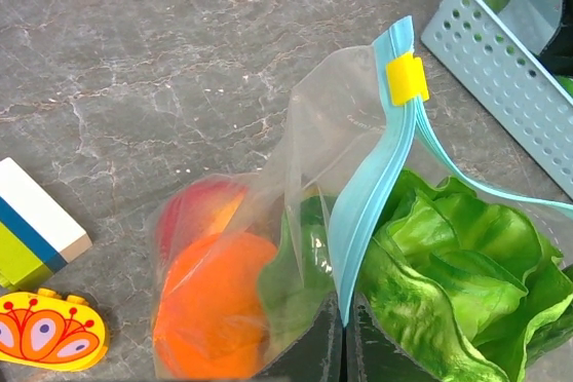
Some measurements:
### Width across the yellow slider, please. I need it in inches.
Best guess: 0.4 inches.

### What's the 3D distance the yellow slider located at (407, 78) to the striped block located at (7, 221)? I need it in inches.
Around 10.0 inches, point to point.

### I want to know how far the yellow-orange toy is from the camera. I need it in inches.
Approximately 9.8 inches.

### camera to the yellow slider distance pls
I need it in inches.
5.1 inches.

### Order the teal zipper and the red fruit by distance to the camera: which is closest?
The closer one is the teal zipper.

